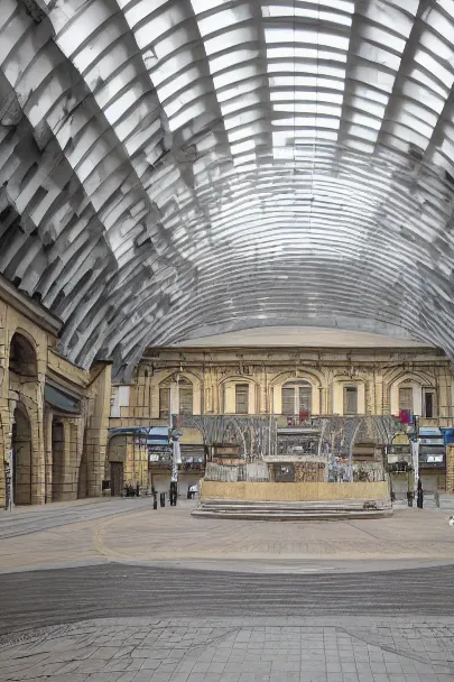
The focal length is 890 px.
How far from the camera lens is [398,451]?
6771 cm

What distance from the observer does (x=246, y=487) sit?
1259 inches

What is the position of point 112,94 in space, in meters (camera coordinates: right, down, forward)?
(-3.75, -8.06, 29.33)

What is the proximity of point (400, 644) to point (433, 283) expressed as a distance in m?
45.7

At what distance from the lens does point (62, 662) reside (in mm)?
6812

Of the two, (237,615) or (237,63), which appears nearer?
(237,615)

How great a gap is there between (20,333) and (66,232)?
4.41 meters

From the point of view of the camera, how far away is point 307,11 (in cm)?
2921

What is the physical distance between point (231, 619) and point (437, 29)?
22877mm

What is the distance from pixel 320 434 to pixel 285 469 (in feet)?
10.6

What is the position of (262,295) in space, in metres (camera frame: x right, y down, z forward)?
(2.79, -3.53, 69.60)

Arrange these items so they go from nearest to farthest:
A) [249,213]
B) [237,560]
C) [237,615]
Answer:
[237,615] → [237,560] → [249,213]

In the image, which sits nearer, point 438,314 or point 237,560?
point 237,560

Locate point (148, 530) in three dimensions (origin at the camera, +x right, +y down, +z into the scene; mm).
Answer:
(-1929, 4645, 21827)

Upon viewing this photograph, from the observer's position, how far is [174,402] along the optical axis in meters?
69.5

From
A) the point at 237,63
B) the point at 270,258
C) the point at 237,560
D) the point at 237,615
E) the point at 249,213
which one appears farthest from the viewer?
the point at 270,258

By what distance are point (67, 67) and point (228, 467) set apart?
109 ft

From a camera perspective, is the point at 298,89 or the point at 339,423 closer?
the point at 298,89

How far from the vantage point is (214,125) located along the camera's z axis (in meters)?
36.7

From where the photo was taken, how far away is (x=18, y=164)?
28.8 metres

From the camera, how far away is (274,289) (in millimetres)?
68438

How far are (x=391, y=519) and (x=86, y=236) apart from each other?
17585mm

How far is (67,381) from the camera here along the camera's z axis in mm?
45455
